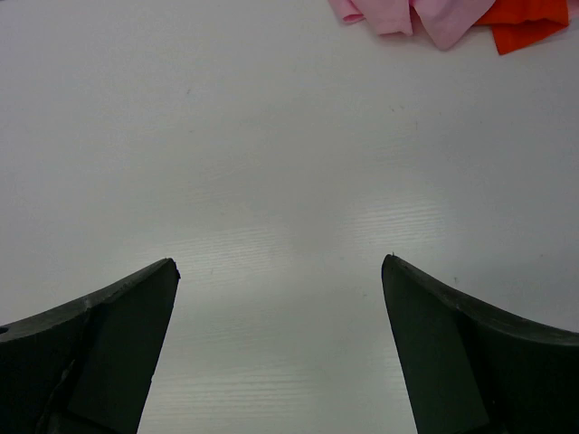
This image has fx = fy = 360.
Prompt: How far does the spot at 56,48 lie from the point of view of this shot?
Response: 18.1 in

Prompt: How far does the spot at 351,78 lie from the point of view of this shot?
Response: 15.6 in

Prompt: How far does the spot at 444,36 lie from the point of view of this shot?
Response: 14.5 in

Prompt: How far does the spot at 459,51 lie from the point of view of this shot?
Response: 15.1 in

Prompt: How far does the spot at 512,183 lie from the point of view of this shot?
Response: 14.0 in

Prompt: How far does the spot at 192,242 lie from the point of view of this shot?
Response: 15.7 in

